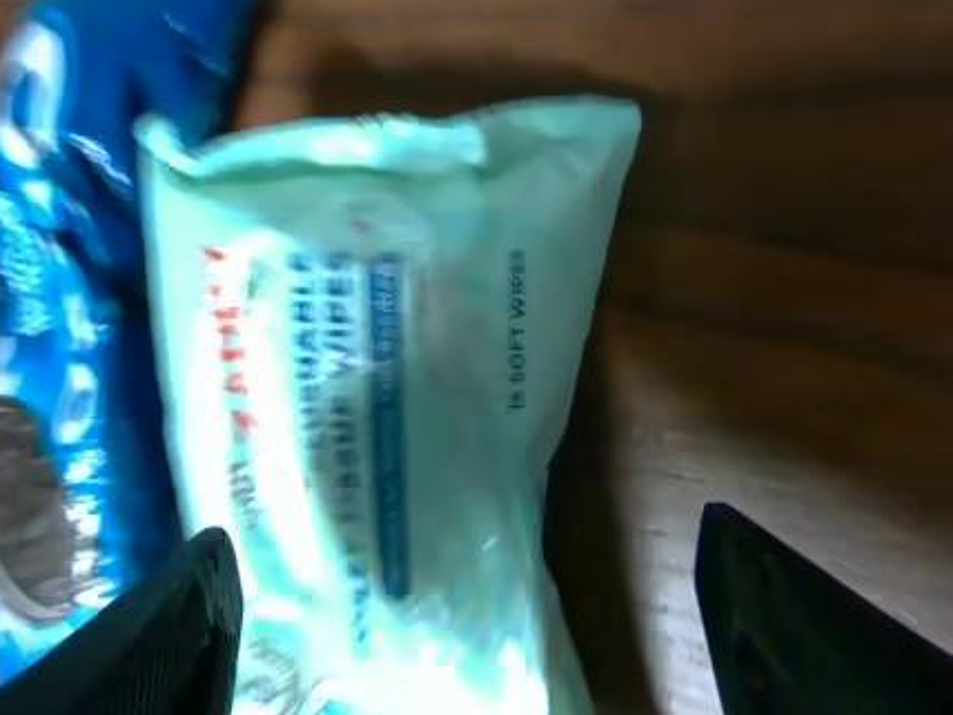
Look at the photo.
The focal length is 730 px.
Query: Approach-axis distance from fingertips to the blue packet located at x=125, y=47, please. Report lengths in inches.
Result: Still 3 in.
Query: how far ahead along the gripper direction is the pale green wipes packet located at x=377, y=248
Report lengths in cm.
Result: It's 2 cm.
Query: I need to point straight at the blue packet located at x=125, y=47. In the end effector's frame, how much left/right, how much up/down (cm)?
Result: It's 6 cm to the left and 6 cm up.
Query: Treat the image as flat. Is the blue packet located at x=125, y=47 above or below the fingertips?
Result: The blue packet located at x=125, y=47 appears above the fingertips in the image.
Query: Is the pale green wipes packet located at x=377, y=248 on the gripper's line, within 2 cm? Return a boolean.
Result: false
